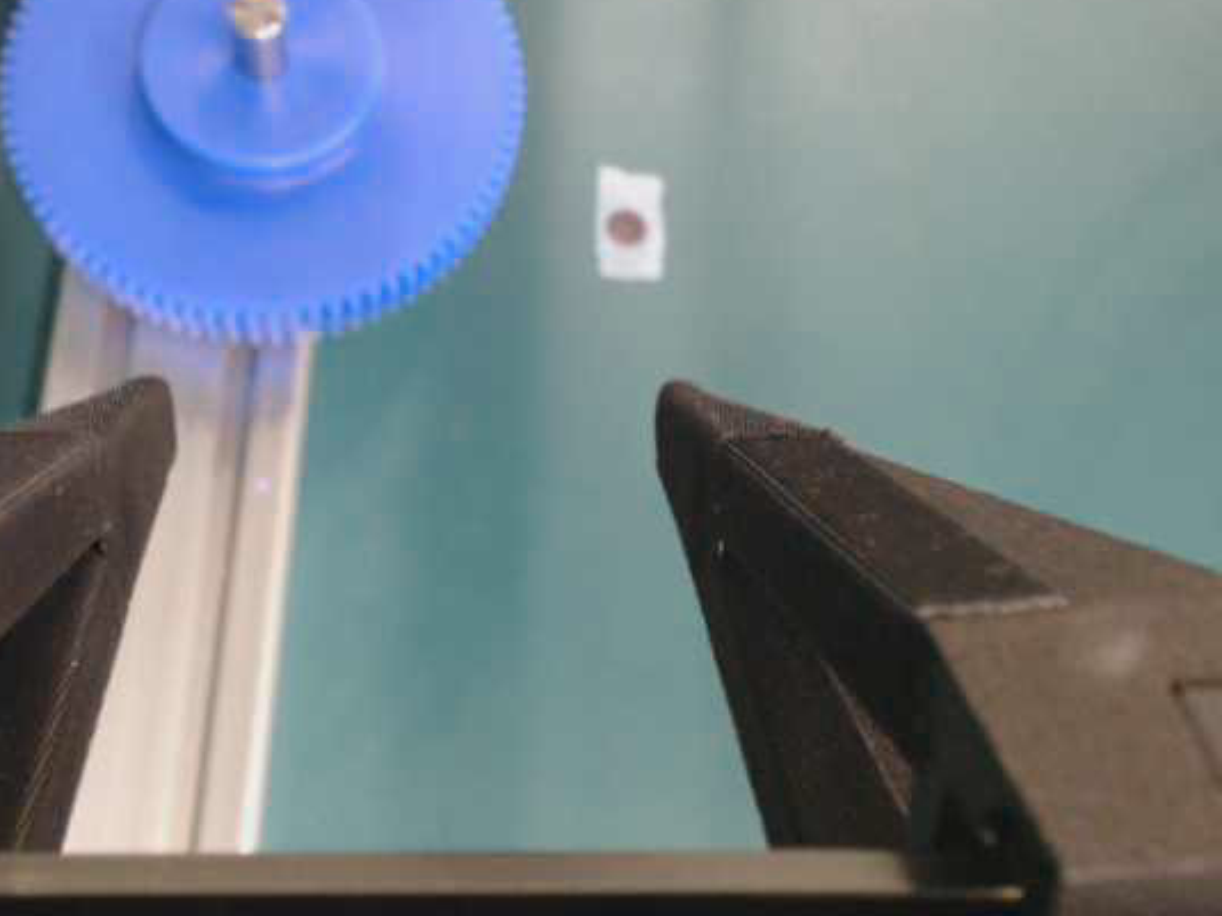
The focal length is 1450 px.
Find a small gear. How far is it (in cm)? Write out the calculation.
Pixel: (266, 83)
Edges: (1, 107), (524, 107)
Size in pixels = 524 − 1 = 523 px
Physical size ≈ 12.1 cm
Distance from the camera = focal length × physical size ÷ size in pixels = 1450 × 12.1 ÷ 523 = 33.5 cm
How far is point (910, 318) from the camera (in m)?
0.388
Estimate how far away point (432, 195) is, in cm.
33.3
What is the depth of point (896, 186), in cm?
40.3
